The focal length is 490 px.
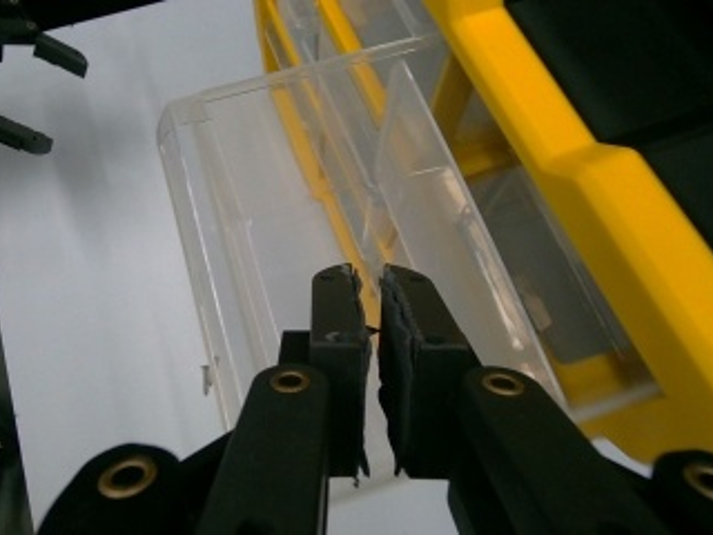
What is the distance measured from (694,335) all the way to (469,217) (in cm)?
6.1

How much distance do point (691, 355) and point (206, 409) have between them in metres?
0.356

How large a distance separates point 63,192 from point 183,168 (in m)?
0.399

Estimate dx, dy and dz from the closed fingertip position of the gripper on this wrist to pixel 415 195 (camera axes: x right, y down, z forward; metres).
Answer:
(0.021, -0.033, 0.067)

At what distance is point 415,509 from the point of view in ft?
1.216

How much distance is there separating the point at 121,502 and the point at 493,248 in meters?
0.112

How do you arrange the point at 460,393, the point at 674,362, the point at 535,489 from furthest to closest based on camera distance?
the point at 674,362 → the point at 460,393 → the point at 535,489

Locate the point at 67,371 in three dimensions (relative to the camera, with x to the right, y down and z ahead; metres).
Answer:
(-0.244, 0.088, 0.389)

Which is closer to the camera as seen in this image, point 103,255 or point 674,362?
point 674,362

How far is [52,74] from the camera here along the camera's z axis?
1.643 ft

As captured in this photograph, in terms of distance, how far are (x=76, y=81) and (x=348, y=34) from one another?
394 millimetres

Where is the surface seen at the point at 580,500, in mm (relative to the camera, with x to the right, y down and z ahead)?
(22, 23, 50)

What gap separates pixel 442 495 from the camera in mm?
375

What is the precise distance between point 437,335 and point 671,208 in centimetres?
7.2

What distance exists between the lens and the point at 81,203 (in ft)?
1.470

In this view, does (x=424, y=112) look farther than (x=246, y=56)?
No

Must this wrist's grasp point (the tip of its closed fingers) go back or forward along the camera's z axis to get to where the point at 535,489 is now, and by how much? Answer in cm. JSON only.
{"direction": "back", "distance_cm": 6.1}

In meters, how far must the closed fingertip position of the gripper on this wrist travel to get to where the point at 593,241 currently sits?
0.058

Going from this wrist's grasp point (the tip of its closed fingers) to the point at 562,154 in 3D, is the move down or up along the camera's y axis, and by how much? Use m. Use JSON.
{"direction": "up", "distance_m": 0.035}

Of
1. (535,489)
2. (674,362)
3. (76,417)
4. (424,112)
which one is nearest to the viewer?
(535,489)

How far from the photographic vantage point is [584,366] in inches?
8.13

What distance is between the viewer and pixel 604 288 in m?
0.121

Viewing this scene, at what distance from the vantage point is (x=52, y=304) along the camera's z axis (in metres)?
0.409

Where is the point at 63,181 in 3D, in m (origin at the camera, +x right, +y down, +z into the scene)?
(-0.289, -0.085, 0.455)

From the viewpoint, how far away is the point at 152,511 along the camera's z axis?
49 millimetres

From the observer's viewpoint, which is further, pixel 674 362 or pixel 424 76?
pixel 424 76

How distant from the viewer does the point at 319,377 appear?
0.070 m
